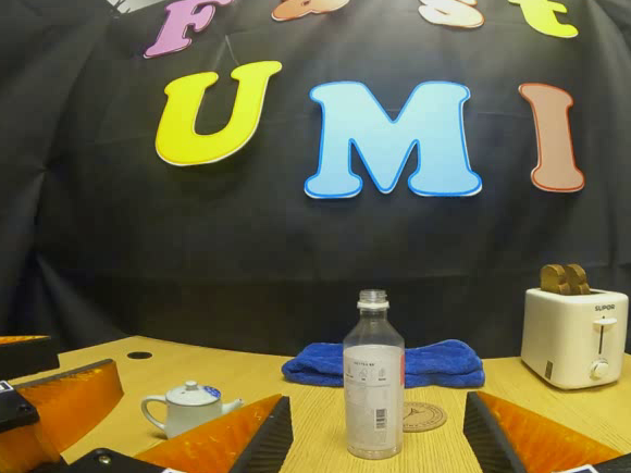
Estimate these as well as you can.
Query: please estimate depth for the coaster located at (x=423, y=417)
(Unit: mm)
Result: 355
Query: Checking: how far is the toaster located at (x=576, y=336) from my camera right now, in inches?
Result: 13.9
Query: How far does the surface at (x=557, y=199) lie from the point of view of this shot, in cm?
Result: 59.6
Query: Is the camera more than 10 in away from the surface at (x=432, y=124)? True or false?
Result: True.
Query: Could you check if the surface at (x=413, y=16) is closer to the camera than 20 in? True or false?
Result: False.
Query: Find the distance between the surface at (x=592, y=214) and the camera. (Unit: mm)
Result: 575
